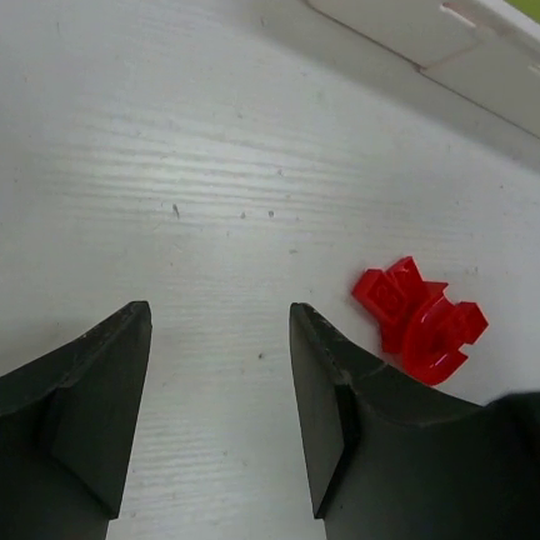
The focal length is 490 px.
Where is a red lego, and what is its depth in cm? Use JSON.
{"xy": [424, 328], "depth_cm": 23.3}
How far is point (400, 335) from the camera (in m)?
0.236
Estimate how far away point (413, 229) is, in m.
0.250
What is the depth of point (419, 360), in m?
0.232
